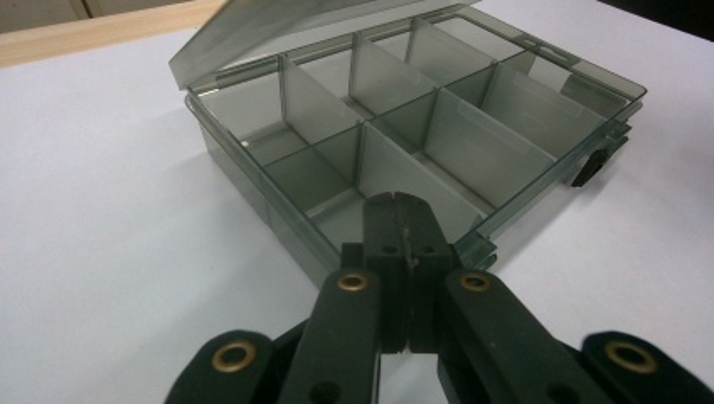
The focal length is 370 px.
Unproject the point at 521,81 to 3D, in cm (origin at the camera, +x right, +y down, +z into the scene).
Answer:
(8.7, -6.4, 19.3)

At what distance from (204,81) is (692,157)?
0.289 meters

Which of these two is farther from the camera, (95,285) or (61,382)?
(95,285)

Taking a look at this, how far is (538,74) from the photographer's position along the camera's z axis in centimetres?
23.1

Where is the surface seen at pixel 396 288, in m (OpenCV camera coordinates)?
(0.008, 0.018, 0.076)

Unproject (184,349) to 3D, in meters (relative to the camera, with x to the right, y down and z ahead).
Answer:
(-0.060, 0.051, 0.126)

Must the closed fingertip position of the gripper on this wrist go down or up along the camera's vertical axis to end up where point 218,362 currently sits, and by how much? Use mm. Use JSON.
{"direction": "down", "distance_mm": 17}

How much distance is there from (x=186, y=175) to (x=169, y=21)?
0.228 meters

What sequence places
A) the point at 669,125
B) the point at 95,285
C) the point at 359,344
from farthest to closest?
the point at 669,125 → the point at 95,285 → the point at 359,344

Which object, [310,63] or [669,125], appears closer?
[310,63]

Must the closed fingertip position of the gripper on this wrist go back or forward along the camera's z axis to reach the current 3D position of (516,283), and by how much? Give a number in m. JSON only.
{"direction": "forward", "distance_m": 0.042}

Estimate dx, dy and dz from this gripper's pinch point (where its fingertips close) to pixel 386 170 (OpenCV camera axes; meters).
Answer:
(0.003, -0.021, 0.040)

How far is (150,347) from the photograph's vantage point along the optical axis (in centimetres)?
12.5

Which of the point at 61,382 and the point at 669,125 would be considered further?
the point at 669,125

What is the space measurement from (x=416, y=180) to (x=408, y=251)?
0.200 feet

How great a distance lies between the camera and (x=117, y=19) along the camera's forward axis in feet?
1.054

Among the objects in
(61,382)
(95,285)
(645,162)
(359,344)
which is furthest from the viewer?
(645,162)

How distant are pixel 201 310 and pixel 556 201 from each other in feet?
0.582

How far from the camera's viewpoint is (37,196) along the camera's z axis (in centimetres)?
16.3

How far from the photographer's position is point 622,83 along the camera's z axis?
20.0 cm

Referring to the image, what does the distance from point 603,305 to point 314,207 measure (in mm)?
131

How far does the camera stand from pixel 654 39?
0.353 meters

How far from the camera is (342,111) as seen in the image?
0.159 m

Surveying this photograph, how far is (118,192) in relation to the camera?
16.8 centimetres

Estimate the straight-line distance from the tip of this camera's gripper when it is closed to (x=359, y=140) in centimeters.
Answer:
5.5

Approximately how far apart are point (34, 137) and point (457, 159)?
218mm

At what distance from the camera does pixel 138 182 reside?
0.173 m
